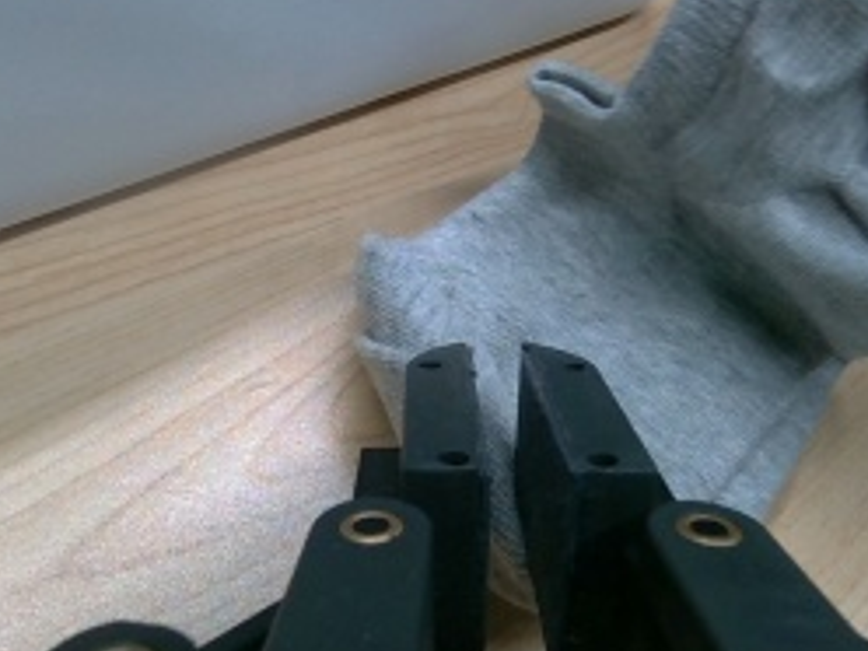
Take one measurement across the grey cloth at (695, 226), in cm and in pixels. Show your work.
True span ≈ 8.7 cm
Endpoints: (539, 70), (838, 369)
Apparent span = √((838 − 539)² + (369 − 70)²) = 423 px
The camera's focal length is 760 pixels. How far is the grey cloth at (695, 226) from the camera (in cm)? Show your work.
Distance = focal length × true span ÷ apparent span = 760 × 8.7 ÷ 423 = 15.6 cm
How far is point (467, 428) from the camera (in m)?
0.079
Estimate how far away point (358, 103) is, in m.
0.184
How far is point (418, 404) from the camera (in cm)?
8.5
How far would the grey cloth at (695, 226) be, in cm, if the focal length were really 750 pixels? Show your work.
Distance = focal length × true span ÷ apparent span = 750 × 8.7 ÷ 423 = 15.4 cm
